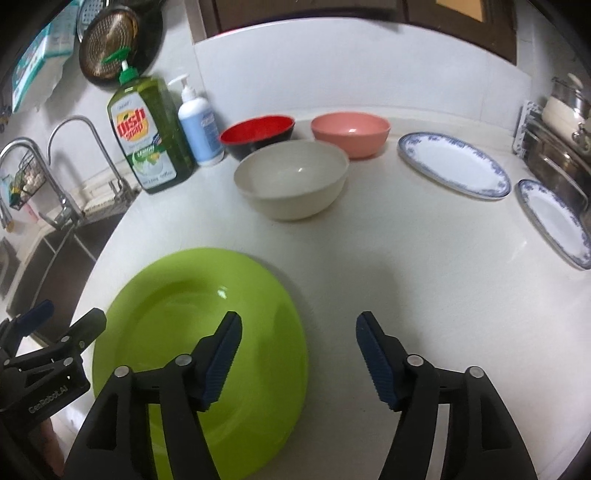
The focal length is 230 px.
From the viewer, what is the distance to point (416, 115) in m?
0.345

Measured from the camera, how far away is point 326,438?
116mm

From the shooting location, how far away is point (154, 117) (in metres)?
0.257

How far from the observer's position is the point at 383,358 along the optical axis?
0.076 metres

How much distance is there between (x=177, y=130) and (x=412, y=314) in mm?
426

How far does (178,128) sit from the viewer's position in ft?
1.027

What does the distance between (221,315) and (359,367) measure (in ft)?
0.398

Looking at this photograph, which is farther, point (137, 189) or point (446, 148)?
point (137, 189)

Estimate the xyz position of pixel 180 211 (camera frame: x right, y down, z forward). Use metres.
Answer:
(-0.176, -0.065, 0.304)

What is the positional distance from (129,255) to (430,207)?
1.337 ft

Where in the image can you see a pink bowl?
(351,133)

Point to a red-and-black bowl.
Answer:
(259, 133)

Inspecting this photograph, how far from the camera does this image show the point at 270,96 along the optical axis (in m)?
0.342

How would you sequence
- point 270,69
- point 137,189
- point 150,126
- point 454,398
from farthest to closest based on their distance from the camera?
point 137,189, point 270,69, point 150,126, point 454,398

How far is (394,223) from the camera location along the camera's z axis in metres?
0.233

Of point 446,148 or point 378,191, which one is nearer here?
point 378,191

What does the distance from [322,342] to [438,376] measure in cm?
11.0

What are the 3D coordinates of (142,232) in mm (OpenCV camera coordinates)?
(-238, -34, 288)

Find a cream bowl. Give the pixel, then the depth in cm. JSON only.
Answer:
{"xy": [292, 181], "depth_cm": 28.0}

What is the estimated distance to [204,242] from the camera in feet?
0.823
